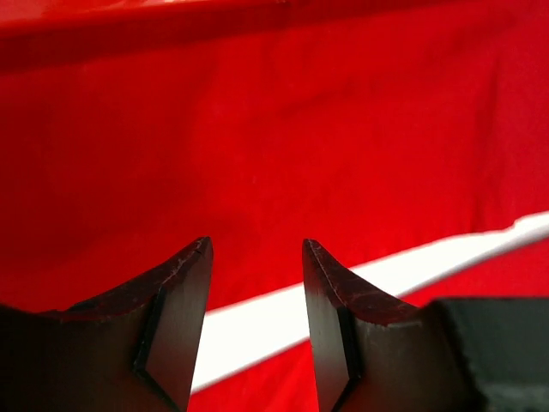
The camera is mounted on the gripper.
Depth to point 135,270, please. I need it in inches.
7.9 inches

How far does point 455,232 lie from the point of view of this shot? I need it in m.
0.280 metres

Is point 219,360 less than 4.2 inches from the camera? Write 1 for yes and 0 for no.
0

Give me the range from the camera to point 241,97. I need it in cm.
19.3 centimetres

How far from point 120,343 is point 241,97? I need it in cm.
15.9 centimetres

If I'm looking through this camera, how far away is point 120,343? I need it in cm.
6.2 centimetres

